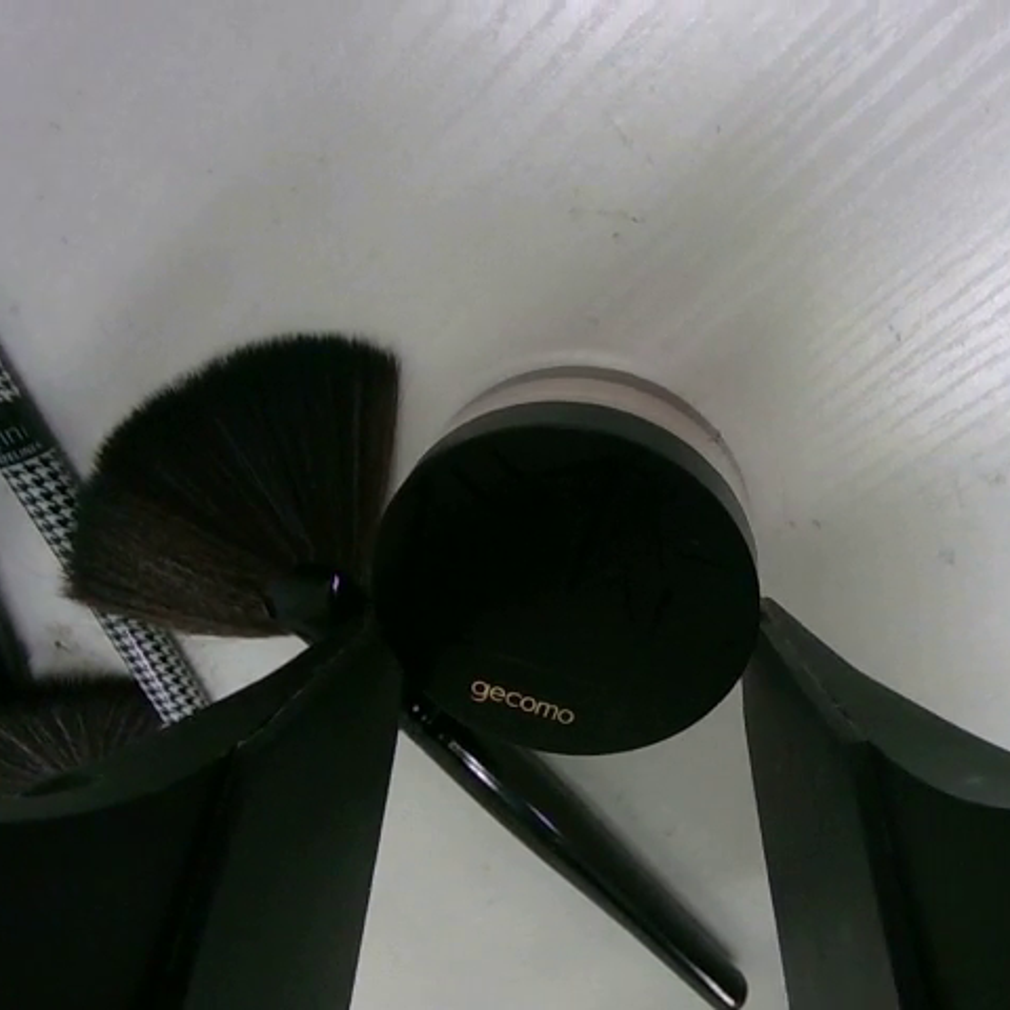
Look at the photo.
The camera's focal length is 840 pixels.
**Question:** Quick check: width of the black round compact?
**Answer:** about 59 millimeters

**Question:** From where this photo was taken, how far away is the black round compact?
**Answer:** about 127 millimeters

